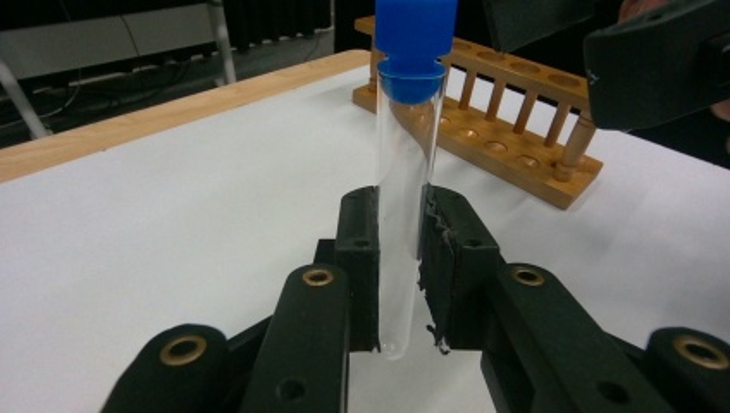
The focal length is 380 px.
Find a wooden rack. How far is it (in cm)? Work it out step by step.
Position in the image: (543, 167)
Endpoints: (491, 173), (545, 65)
Span in pixels = sqrt((545 - 491)^2 + (173 - 65)^2) = 121 px
True span ≈ 9.2 cm
Distance = focal length * true span / span in pixels = 380 * 9.2 / 121 = 28.9 cm
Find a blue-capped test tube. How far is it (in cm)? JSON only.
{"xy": [414, 21], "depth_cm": 5.8}
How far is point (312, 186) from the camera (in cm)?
29.8
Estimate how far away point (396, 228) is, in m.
0.09
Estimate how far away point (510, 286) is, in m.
0.07
